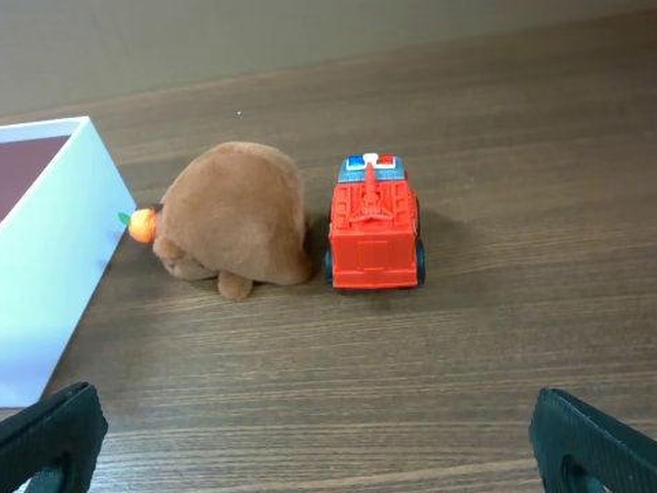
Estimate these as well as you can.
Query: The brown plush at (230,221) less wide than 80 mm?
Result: no
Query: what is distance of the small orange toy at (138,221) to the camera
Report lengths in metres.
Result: 0.312
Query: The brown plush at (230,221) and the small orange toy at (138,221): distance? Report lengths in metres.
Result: 0.084
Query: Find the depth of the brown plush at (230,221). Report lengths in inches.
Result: 10.6
